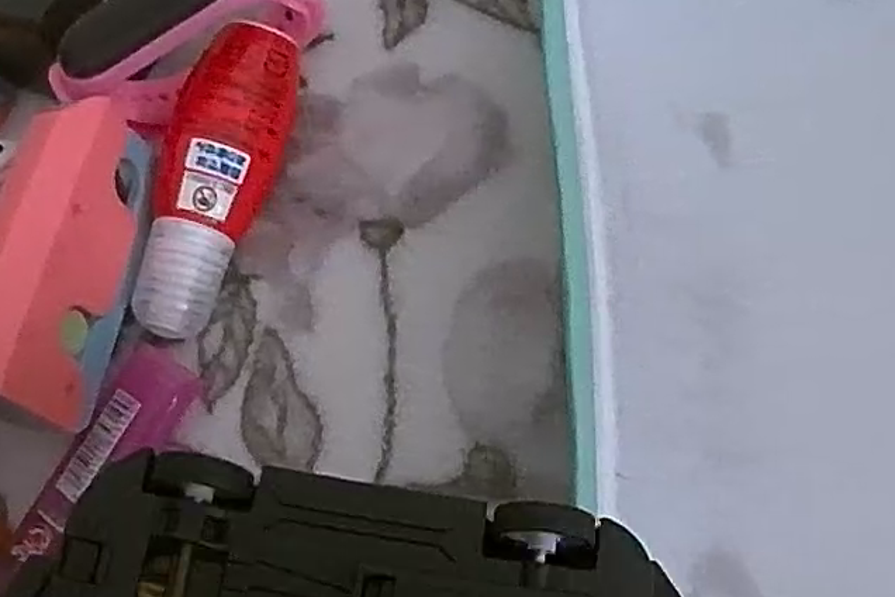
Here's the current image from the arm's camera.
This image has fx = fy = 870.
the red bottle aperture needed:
0.024 m
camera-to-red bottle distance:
0.190 m
